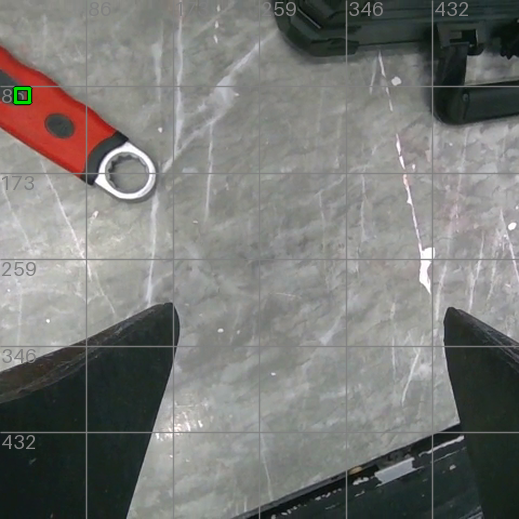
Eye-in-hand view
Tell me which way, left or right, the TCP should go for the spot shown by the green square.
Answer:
Should be left.
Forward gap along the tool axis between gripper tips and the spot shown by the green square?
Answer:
About 5.3 inches.
